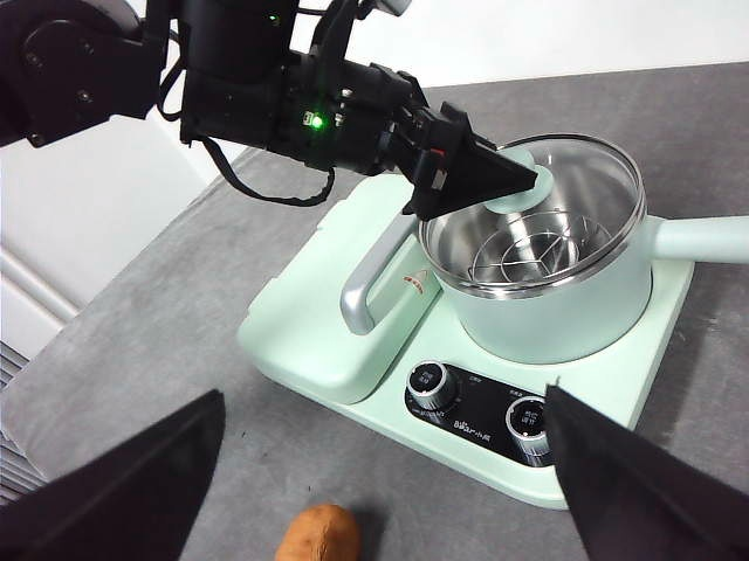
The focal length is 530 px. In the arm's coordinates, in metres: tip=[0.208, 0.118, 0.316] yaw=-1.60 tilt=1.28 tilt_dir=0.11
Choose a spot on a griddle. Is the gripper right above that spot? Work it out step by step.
Griddle: pixel (334, 321)
Where the gripper would land: below the image
Error right in the image ≈ -0.135 m
Error up in the image ≈ 0.255 m
Image right, in the arm's axes = (cos(yaw), sin(yaw)) = (cos(-1.60), sin(-1.60)) = (-0.029, -1.000)
Image up, in the arm's axes = (-sin(yaw), cos(yaw)) = (1.000, -0.029)
Move = error right × image right + error up × image up = -0.135 × (-0.029, -1.000) + 0.255 × (1.000, -0.029) = (0.259, 0.128) m
Target = tip + move = (0.208, 0.118) + (0.259, 0.128) = (0.467, 0.246) m
Length of the move = √(0.259² + 0.128²) = 0.289 m
Lined up (within 0.02 m)? 0.289 ≥ 0.02, so no
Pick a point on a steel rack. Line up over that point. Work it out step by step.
Steel rack: pixel (527, 258)
Where the gripper would land: below the image
Error right in the image ≈ 0.038 m
Error up in the image ≈ 0.255 m
Image right, in the arm's axes = (cos(yaw), sin(yaw)) = (cos(-1.60), sin(-1.60)) = (-0.029, -1.000)
Image up, in the arm's axes = (-sin(yaw), cos(yaw)) = (1.000, -0.029)
Move = error right × image right + error up × image up = 0.038 × (-0.029, -1.000) + 0.255 × (1.000, -0.029) = (0.254, -0.045) m
Target = tip + move = (0.208, 0.118) + (0.254, -0.045) = (0.462, 0.073) m
Length of the move = √(0.254² + (-0.045)²) = 0.258 m
Already lined up (within 0.02 m)? 0.258 ≥ 0.02, so no
